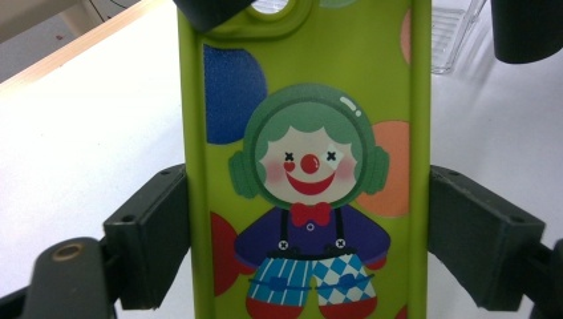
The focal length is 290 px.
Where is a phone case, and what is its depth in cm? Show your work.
Position in the image: (306, 75)
Edges: (186, 159), (428, 159)
Size in the image = 428 - 186 = 242 px
Real size ~ 6.8 cm
Depth = focal length * real size / size in the image = 290 * 6.8 / 242 = 8.1 cm
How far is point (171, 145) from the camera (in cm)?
22.6
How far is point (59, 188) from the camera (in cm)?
21.5
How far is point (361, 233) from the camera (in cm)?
8.3
